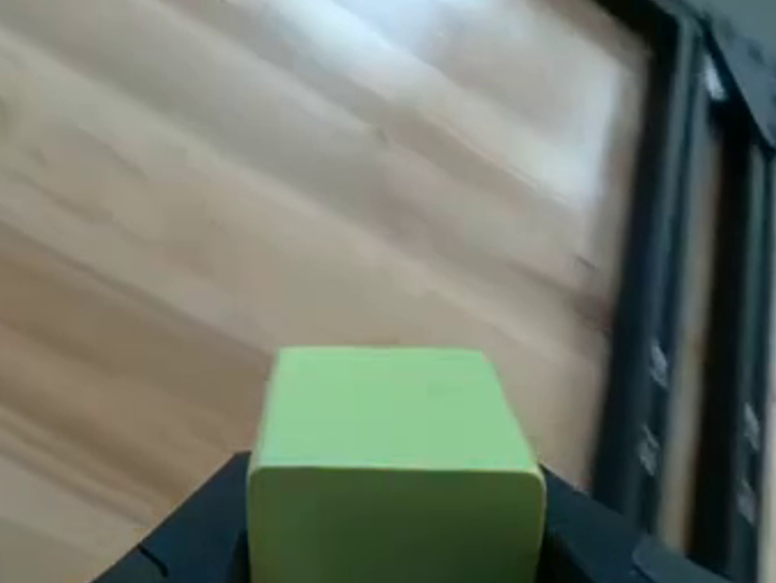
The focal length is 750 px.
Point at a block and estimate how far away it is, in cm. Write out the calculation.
Position in the image: (396, 515)
Endpoints: (249, 510), (542, 525)
Size in pixels = √((542 − 249)² + (525 − 510)²) = 293 px
Actual size ≈ 3.0 cm
Distance from the camera = focal length × actual size ÷ size in pixels = 750 × 3.0 ÷ 293 = 7.7 cm
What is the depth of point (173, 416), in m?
0.223
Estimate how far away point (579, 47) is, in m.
0.356
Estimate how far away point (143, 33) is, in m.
0.253
